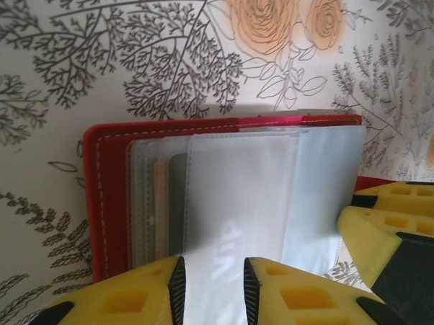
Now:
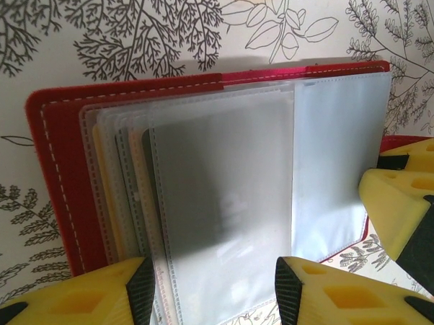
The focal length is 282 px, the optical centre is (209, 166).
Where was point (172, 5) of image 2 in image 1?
[205, 57]
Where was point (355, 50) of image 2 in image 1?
[337, 104]
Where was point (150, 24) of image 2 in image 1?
[186, 71]
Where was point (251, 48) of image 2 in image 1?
[261, 97]
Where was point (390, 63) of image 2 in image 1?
[361, 116]
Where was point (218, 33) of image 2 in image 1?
[237, 83]
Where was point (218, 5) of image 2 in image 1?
[240, 60]
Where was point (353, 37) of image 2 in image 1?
[336, 93]
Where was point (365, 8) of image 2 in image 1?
[346, 71]
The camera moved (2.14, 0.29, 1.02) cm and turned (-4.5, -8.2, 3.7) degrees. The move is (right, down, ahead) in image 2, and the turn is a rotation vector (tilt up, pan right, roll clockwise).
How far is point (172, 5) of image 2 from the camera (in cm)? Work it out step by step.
In image 1: (205, 57)
Lens distortion: small
Without the rotation = (205, 57) rotated by (4.5, 8.2, -3.7) degrees = (238, 29)
Disparity in x = 238 - 172 = 66 px
Pixels from centre = 238 - 209 = 29 px
Depth = (focal length * move right - pixels from centre * move ahead) / disparity = (282 * 2.14 - 29 * 1.02) / 66 = (603.48 - 29.58) / 66 = 573.9 / 66 = 8.7 cm
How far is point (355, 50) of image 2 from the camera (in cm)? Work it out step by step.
In image 1: (337, 104)
Lens distortion: small
Without the rotation = (337, 104) rotated by (4.5, 8.2, -3.7) degrees = (388, 64)
Disparity in x = 388 - 355 = 33 px
Pixels from centre = 388 - 209 = 179 px
Depth = (focal length * move right - pixels from centre * move ahead) / disparity = (282 * 2.14 - 179 * 1.02) / 33 = (603.48 - 182.58) / 33 = 420.9 / 33 = 12.8 cm
